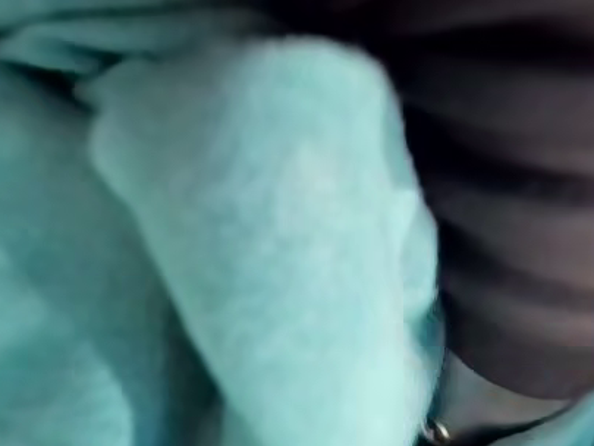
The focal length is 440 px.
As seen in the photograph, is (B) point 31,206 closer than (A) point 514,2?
No

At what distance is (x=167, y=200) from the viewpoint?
0.192 feet

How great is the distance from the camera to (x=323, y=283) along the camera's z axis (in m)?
0.06

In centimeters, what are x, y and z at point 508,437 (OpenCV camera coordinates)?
(4.3, 4.4, 8.1)

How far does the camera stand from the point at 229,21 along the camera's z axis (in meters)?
0.07

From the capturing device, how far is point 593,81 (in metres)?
0.05

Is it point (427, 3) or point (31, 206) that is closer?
point (427, 3)

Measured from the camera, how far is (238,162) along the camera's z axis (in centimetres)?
5.5

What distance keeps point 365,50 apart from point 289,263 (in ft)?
0.10

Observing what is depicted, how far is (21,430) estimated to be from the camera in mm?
68

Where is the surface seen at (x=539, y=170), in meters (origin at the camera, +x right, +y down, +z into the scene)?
(0.034, -0.008, 0.059)

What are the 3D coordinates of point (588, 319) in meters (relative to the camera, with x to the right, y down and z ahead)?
(0.047, 0.015, 0.064)

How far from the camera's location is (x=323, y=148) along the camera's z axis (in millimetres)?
64

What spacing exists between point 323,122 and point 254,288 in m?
0.03

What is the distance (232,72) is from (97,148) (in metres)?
0.02

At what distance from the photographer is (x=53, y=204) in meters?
0.08

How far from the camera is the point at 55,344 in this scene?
71 mm

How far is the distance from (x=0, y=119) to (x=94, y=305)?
0.03m

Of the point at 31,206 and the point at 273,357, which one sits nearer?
the point at 273,357

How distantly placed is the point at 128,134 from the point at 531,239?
0.188 ft

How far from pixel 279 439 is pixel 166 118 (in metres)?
0.04
